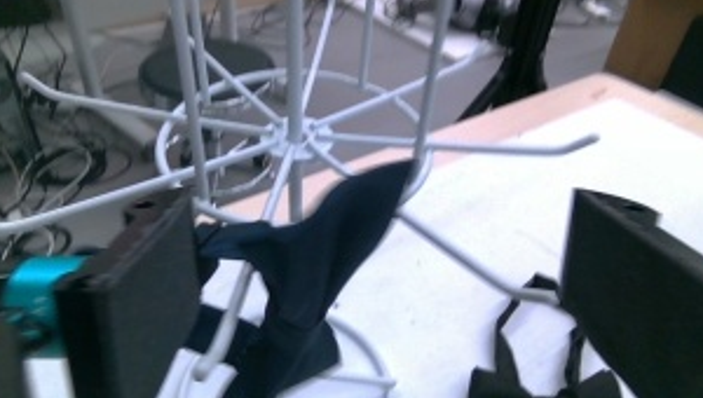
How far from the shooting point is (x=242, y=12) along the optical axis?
2545 millimetres

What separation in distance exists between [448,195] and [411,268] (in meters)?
0.109

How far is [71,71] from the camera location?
1.902 metres

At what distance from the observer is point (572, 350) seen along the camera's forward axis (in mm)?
357

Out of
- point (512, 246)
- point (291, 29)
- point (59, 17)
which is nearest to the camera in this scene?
point (291, 29)

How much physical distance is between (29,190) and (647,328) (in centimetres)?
161.2

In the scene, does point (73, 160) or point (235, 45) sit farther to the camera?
point (73, 160)

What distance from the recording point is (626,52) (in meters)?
2.204

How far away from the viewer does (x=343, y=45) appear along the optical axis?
2.350m

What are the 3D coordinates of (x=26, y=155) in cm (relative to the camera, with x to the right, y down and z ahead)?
(-96.4, -12.8, 146.1)

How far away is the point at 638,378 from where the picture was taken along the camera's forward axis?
0.277 ft

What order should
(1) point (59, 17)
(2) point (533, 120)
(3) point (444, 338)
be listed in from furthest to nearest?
(1) point (59, 17), (2) point (533, 120), (3) point (444, 338)

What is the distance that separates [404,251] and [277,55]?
6.364ft

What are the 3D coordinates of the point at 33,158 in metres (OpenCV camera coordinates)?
(-0.941, -0.121, 1.460)

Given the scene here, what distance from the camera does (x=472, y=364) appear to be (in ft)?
1.168

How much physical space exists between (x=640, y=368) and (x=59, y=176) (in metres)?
1.651

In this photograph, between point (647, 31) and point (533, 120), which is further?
point (647, 31)

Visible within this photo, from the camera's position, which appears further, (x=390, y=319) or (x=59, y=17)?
(x=59, y=17)

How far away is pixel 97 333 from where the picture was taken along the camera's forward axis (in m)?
0.065

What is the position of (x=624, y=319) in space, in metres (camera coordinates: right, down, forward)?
(0.046, 0.020, 0.087)

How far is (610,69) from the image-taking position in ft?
7.545

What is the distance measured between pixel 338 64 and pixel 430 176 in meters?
1.768

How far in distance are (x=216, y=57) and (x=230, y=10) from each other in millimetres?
803
